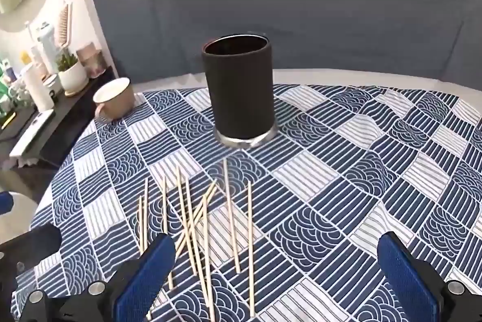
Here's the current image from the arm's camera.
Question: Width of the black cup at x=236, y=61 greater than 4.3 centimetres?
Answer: yes

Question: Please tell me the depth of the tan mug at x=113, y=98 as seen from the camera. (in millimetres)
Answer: 458 millimetres

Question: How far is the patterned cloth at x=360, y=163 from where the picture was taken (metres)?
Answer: 0.391 metres

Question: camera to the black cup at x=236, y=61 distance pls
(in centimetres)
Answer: 31.5 centimetres

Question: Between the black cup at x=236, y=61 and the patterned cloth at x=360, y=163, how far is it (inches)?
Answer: 9.7 inches

